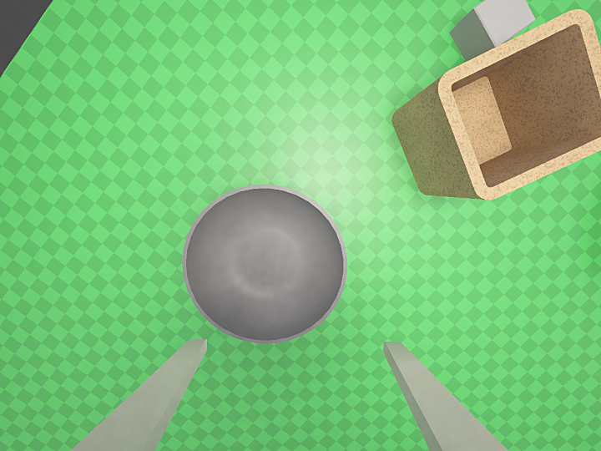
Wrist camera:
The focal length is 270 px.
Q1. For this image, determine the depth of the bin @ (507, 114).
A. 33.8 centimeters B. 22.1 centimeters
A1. B

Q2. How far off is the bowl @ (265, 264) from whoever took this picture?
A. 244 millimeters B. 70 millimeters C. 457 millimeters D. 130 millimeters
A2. A

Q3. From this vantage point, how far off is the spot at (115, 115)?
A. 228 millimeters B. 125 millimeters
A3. A

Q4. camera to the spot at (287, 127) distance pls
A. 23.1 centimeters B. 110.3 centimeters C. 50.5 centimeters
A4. A

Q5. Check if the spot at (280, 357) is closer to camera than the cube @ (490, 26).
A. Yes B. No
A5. B

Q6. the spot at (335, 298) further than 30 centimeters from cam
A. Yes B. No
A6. B

